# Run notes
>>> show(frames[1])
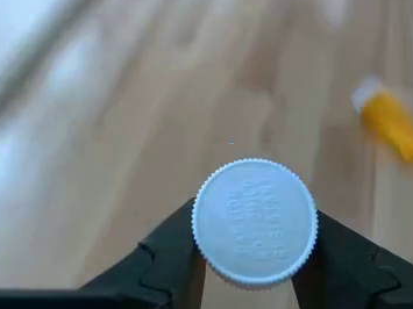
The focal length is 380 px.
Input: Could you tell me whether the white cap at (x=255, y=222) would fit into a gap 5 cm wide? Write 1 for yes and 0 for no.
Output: 1
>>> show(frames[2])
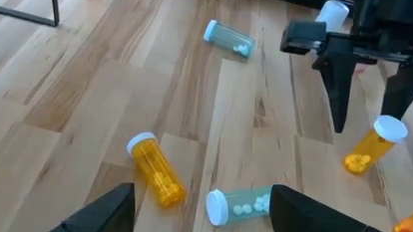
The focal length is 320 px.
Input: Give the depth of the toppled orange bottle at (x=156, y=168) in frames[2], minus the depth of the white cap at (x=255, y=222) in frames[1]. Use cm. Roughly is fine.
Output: 19 cm
